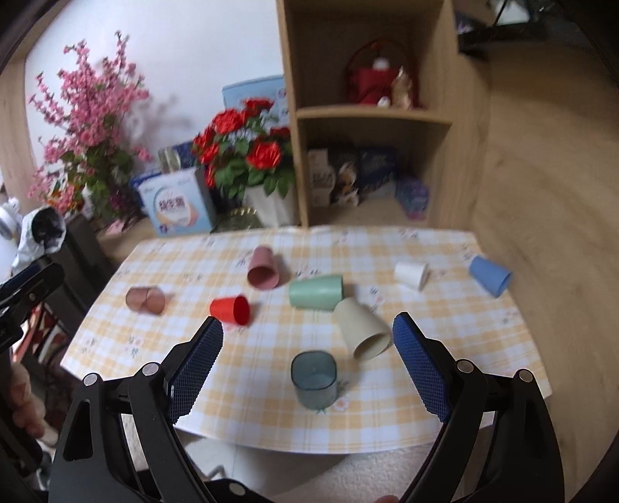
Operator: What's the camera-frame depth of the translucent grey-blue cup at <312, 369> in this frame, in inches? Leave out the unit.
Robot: 12.9
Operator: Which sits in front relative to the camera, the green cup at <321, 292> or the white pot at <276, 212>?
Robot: green cup
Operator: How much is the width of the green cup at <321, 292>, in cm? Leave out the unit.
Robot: 6.3
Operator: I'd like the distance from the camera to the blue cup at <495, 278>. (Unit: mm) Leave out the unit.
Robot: 422
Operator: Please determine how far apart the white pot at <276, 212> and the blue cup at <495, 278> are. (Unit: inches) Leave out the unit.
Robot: 24.4
